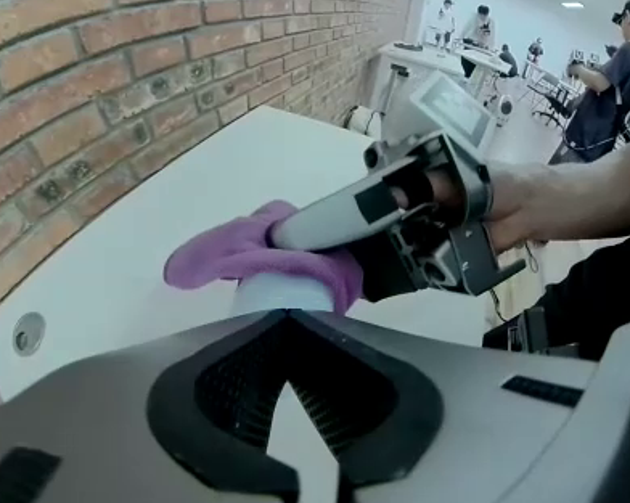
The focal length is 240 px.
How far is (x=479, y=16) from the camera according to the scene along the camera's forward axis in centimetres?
247.0

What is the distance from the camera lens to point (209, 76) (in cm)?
39.1

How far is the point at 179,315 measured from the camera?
28.3 centimetres

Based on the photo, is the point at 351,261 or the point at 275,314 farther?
the point at 351,261

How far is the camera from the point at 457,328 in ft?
1.051

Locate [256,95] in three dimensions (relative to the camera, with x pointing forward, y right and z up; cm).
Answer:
(56.5, -15.6, 42.6)

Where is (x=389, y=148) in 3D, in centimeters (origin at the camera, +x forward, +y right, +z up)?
(18.3, 6.3, 8.1)

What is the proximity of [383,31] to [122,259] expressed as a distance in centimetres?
235.8

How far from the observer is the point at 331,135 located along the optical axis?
547mm

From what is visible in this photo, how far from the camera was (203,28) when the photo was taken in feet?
1.006

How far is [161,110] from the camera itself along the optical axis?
0.337m

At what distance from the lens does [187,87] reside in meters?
0.358

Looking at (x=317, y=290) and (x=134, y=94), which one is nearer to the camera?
(x=317, y=290)

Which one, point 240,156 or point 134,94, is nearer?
point 134,94

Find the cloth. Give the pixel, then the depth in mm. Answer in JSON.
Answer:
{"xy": [235, 253], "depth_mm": 137}

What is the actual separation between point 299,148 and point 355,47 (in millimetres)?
1142

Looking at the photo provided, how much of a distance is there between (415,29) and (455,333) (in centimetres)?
434.7

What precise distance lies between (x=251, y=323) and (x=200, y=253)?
62 mm
